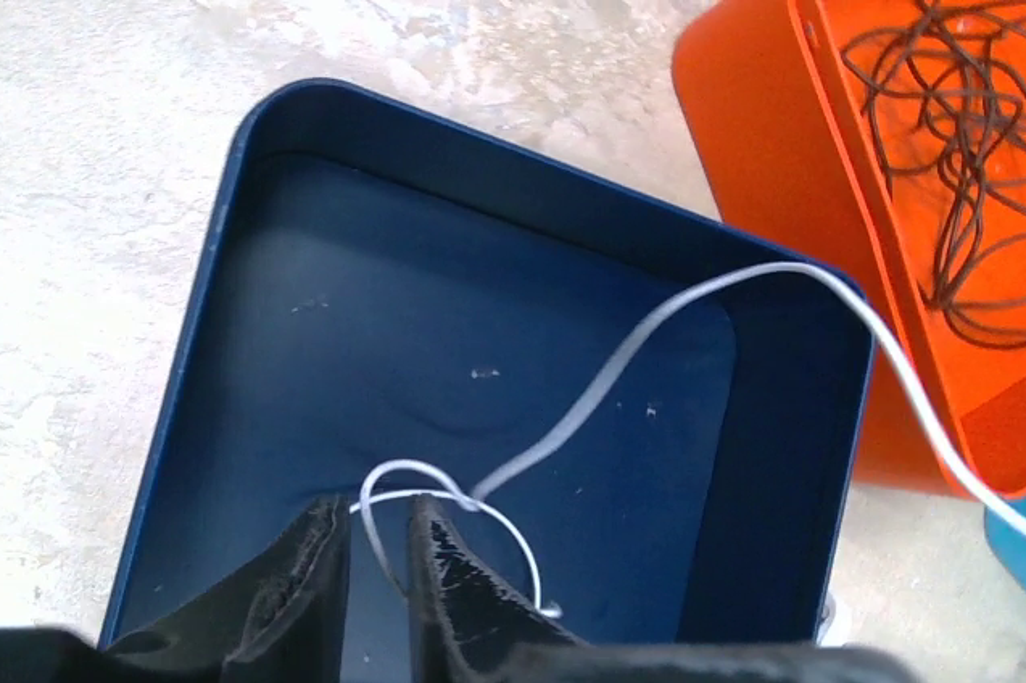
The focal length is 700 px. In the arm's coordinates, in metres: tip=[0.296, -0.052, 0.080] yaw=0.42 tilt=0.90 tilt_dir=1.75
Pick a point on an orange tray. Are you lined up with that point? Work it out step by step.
Orange tray: at (770, 92)
Where the gripper would land, going straight down: (324, 482)
Error right in the image ≈ 0.131 m
Error up in the image ≈ 0.121 m
Image right, in the arm's axes = (cos(yaw), sin(yaw)) = (cos(0.42), sin(0.42)) = (0.913, 0.408)
Image up, in the arm's axes = (-sin(yaw), cos(yaw)) = (-0.408, 0.913)
Move = error right * image right + error up * image up = 0.131 * (0.913, 0.408) + 0.121 * (-0.408, 0.913) = (0.070, 0.164) m
Target = tip + move = (0.296, -0.052) + (0.070, 0.164) = (0.366, 0.112) m
Length of the move = sqrt(0.070^2 + 0.164^2) = 0.178 m
Lined up (within 0.02 m)? 0.178 >= 0.02, so no
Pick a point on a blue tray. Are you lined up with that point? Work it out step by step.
Blue tray: at (434, 273)
Where the gripper would land, going straight down: (324, 482)
Error right in the image ≈ 0.034 m
Error up in the image ≈ 0.066 m
Image right, in the arm's axes = (cos(yaw), sin(yaw)) = (cos(0.42), sin(0.42)) = (0.913, 0.408)
Image up, in the arm's axes = (-sin(yaw), cos(yaw)) = (-0.408, 0.913)
Move = error right * image right + error up * image up = 0.034 * (0.913, 0.408) + 0.066 * (-0.408, 0.913) = (0.004, 0.074) m
Target = tip + move = (0.296, -0.052) + (0.004, 0.074) = (0.300, 0.022) m
Length of the move = sqrt(0.004^2 + 0.074^2) = 0.074 m
Lined up (within 0.02 m)? 0.074 >= 0.02, so no
